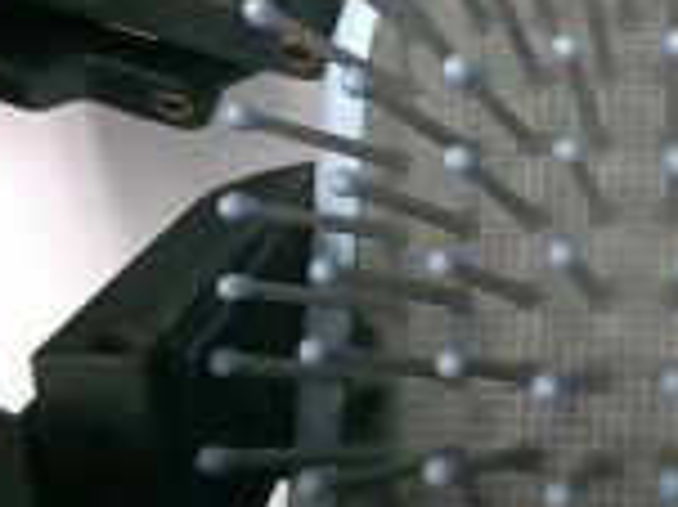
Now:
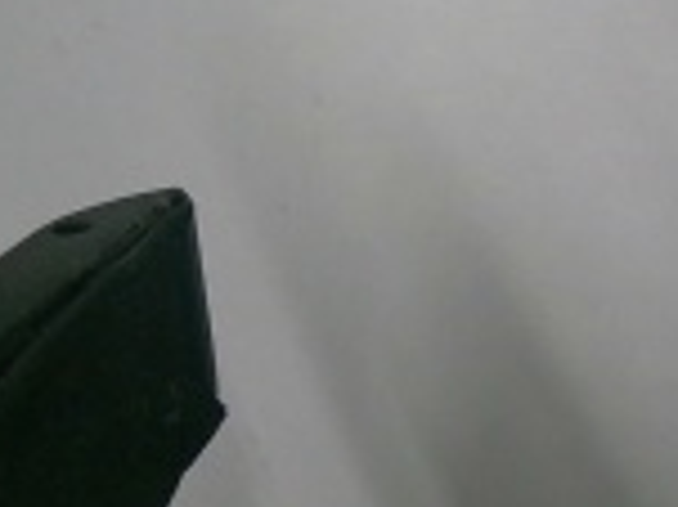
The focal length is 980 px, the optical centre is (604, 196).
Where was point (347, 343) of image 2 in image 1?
out of view
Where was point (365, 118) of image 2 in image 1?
out of view
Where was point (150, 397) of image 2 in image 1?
on the gripper
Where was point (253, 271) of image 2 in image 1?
out of view
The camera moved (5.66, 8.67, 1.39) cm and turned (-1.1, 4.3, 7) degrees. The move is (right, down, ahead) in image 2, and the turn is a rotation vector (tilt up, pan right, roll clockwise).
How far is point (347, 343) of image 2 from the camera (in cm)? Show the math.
Same point in image 1: out of view, so can't triangulate
Depth by eye ≈ 13.1 cm
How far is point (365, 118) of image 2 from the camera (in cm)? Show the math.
Same point in image 1: out of view, so can't triangulate
Depth by eye ≈ 13.3 cm
